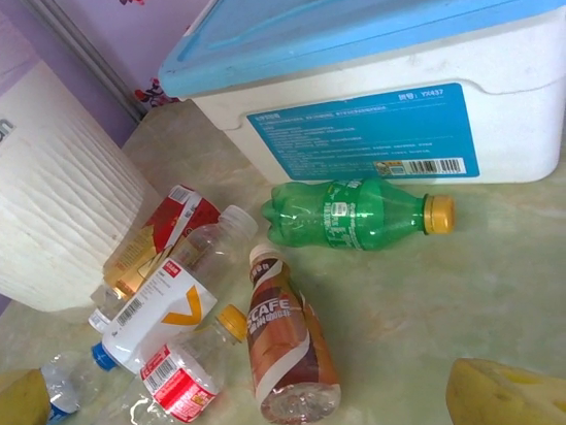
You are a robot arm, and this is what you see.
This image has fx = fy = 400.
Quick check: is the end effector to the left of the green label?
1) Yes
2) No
1
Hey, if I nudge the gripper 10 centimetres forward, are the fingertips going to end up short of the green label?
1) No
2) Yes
2
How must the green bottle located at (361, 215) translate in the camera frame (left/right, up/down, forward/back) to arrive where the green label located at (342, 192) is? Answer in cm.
left 1 centimetre; up 2 centimetres; forward 1 centimetre
